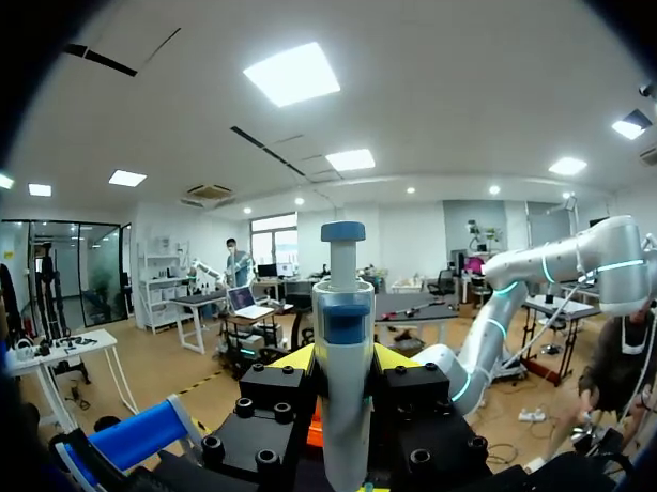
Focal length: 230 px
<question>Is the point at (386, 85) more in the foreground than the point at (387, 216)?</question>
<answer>yes</answer>
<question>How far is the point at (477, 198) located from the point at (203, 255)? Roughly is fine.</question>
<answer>roughly 6.7 m</answer>
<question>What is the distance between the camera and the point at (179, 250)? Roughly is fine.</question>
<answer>4.2 m.</answer>
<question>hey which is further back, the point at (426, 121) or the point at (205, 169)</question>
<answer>That's the point at (205, 169).</answer>
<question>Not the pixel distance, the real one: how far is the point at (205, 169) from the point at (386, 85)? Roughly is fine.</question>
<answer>Roughly 2.6 m.</answer>
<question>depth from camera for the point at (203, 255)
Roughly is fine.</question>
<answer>That's 4.9 m.</answer>
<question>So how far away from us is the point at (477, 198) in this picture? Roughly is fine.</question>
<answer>Around 4.5 m.</answer>
